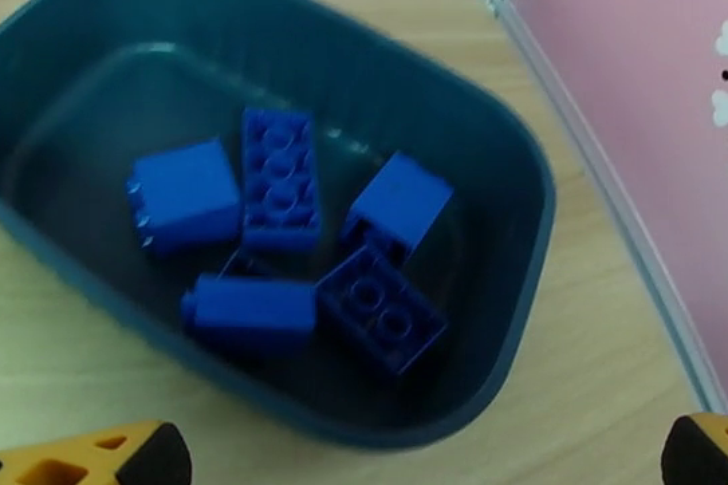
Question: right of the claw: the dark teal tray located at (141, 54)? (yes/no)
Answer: No

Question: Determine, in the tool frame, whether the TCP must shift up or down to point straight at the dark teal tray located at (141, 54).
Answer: Up

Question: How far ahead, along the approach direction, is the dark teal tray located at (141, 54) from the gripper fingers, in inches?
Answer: 8.5 inches

